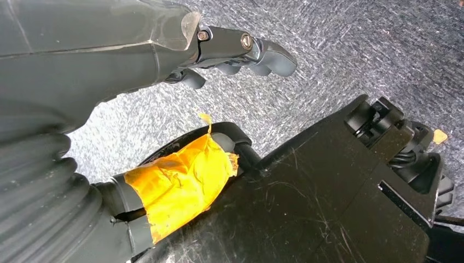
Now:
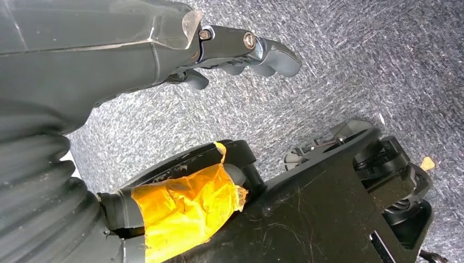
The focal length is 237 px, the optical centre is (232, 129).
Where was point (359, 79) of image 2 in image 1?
[347, 71]
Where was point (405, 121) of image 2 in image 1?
[404, 100]
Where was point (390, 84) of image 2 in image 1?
[378, 68]
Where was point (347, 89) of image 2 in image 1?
[338, 84]
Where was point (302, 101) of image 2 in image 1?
[299, 105]
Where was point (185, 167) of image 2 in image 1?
[178, 144]
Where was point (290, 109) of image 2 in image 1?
[289, 116]
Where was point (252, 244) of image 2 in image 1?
[255, 202]
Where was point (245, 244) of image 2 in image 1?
[248, 204]
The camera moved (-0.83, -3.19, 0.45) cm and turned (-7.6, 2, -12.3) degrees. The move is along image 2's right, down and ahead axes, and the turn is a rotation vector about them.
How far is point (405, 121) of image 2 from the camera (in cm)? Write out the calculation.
Match in image 1: (404, 100)
Lens distortion: small
Corrected for the turn = (404, 100) rotated by (7.6, -2, 12.3) degrees = (400, 105)
Disparity in y = 105 − 121 = -16 px
Pixels from centre = 105 − 129 = -24 px
Depth = (focal length × move down − pixels from centre × move ahead) ÷ disparity = (237 × (-3.19) − (-24) × 0.45) ÷ (-16) = (-756.03 − (-10.8)) ÷ (-16) = -745.23 ÷ (-16) = 46.6 cm
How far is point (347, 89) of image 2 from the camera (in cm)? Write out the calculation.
Match in image 1: (338, 84)
Lens distortion: small
Corrected for the turn = (338, 84) rotated by (7.6, -2, 12.3) degrees = (342, 75)
Disparity in y = 75 − 89 = -14 px
Pixels from centre = 75 − 129 = -54 px
Depth = (focal length × move down − pixels from centre × move ahead) ÷ disparity = (237 × (-3.19) − (-54) × 0.45) ÷ (-14) = (-756.03 − (-24.3)) ÷ (-14) = -731.73 ÷ (-14) = 52.3 cm
